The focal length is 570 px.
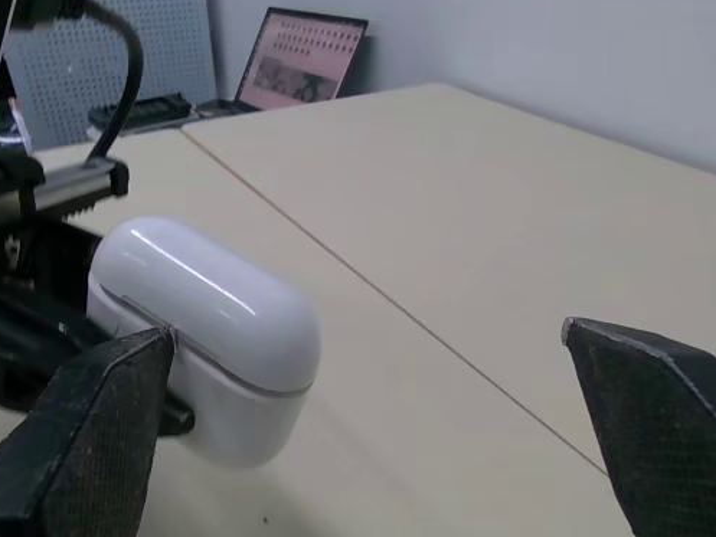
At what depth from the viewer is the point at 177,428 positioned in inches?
4.14

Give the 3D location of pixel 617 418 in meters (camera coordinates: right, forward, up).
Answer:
(0.039, 0.086, -0.023)

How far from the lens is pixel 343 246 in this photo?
41.8 centimetres

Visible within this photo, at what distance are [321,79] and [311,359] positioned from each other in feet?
2.88

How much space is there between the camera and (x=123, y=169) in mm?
176

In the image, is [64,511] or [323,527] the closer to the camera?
[64,511]

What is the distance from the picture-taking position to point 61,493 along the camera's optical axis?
57 millimetres

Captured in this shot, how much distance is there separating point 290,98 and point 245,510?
2.731ft

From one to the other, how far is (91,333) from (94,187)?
0.252 ft

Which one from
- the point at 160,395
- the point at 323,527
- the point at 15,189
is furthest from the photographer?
the point at 323,527

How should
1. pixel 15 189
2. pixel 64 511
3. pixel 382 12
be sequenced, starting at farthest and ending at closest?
pixel 382 12
pixel 15 189
pixel 64 511

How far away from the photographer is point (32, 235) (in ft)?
0.49

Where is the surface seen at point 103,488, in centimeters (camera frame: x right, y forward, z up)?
(-3.2, 6.7, -2.8)

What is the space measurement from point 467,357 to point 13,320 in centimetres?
24.7

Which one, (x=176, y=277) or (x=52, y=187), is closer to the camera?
(x=176, y=277)

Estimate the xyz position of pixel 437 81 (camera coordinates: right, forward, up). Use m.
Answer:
(0.116, 0.855, 0.279)

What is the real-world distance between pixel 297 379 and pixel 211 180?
1.505 feet

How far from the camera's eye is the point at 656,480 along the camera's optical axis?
0.08 metres

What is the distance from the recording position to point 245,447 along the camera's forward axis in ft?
0.35

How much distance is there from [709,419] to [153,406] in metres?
0.08

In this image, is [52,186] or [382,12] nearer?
[52,186]

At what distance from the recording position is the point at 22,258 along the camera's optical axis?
0.15m

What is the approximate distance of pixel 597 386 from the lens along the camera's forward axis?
0.304 feet
